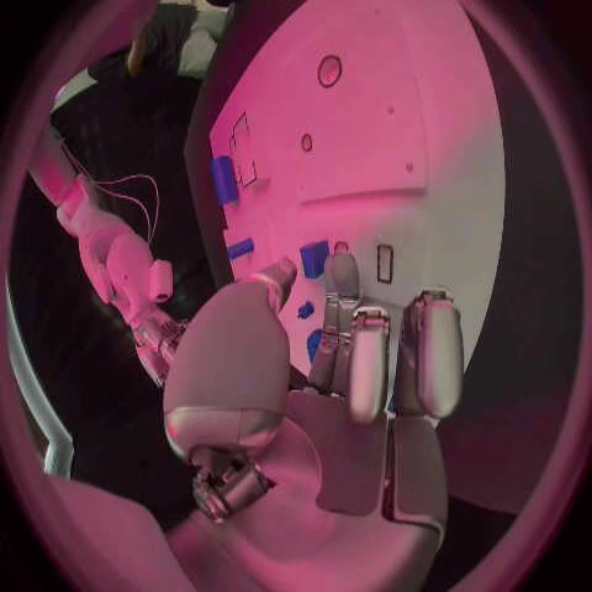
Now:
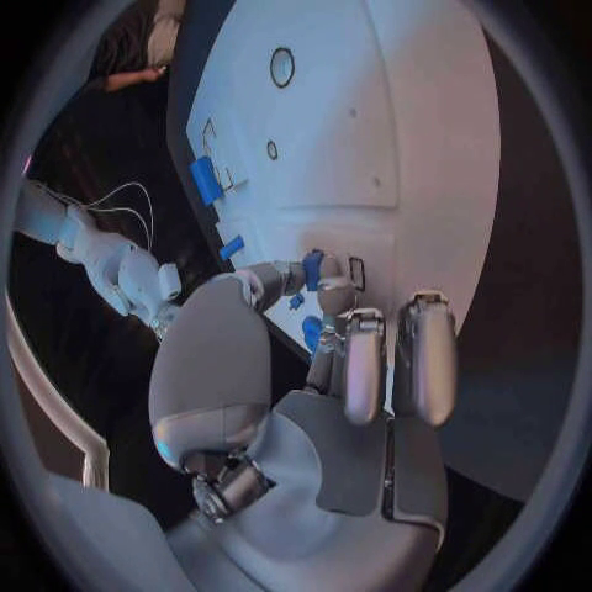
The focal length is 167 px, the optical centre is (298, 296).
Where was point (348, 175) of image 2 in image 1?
[383, 163]
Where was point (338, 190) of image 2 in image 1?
[372, 177]
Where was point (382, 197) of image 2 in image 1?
[414, 182]
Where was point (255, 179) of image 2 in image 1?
[280, 177]
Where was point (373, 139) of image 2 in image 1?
[407, 133]
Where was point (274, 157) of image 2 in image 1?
[308, 149]
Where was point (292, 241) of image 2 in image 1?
[313, 238]
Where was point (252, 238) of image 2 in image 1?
[263, 241]
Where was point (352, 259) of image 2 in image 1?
[380, 247]
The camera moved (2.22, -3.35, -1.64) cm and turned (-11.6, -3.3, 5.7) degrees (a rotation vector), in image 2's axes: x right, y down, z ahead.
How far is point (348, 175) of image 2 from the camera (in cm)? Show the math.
Match in image 1: (383, 163)
Lens distortion: too large to triangulate
Estimated depth ≈ 8.3 cm
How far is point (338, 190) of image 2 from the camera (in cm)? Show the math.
Match in image 1: (372, 177)
Lens distortion: too large to triangulate
Estimated depth ≈ 9.2 cm
